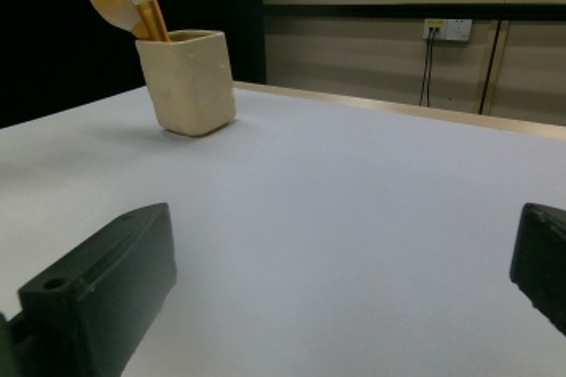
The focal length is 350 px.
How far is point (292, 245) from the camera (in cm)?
24.6
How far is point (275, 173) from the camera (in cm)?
33.6
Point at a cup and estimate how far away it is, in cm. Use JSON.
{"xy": [185, 64], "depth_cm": 37.2}
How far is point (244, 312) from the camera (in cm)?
19.8
